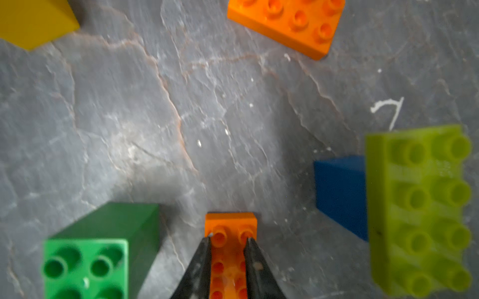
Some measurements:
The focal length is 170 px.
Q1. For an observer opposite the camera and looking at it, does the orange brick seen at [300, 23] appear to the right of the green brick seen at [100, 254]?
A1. no

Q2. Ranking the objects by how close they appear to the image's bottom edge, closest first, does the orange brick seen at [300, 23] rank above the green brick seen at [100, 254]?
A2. no

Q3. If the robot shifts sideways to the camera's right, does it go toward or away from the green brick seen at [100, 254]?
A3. away from

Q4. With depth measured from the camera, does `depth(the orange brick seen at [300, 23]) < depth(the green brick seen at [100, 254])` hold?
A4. no

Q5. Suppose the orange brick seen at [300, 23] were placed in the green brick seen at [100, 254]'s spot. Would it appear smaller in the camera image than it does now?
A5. no

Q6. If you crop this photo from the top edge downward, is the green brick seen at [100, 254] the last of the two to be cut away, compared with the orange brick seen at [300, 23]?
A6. yes

